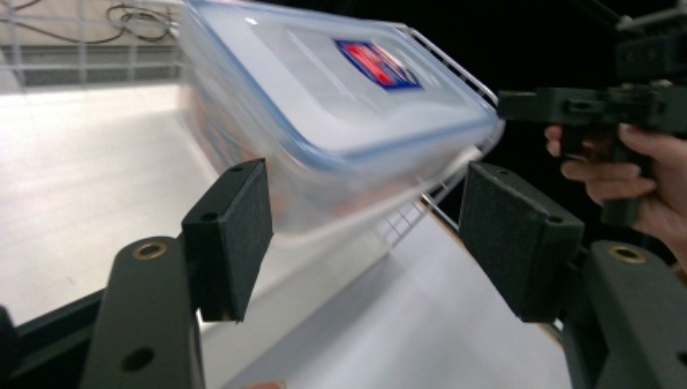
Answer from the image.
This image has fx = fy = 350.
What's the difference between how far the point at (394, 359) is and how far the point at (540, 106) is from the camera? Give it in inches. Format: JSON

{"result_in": 5.4}

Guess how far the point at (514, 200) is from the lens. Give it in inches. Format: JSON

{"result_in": 3.5}

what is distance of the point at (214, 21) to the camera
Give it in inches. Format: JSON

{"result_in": 6.9}

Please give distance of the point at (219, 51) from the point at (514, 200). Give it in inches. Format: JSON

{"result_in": 5.7}

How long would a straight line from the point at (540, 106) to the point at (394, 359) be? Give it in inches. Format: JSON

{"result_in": 11.9}

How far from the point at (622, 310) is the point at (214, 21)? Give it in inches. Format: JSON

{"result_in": 7.6}

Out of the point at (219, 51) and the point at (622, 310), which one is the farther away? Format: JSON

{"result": "point at (219, 51)"}

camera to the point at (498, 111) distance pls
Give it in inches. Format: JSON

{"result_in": 11.6}

